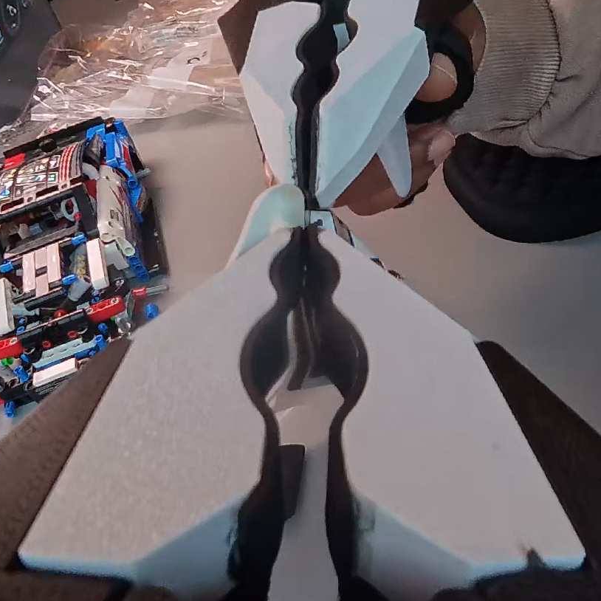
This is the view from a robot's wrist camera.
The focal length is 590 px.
Query: In terms of distance to the camera, which is greater: the sheet at pixel (275, 204) or the half-built lego car at pixel (68, 255)?
Result: The half-built lego car.
Query: In terms of distance to the camera, which is greater: the surface at (112, 59) or the surface at (548, 314)?
Result: The surface at (112, 59).
Query: In terms of distance to the camera, which is greater: the surface at (139, 72) or the surface at (216, 343)?
Result: The surface at (139, 72).
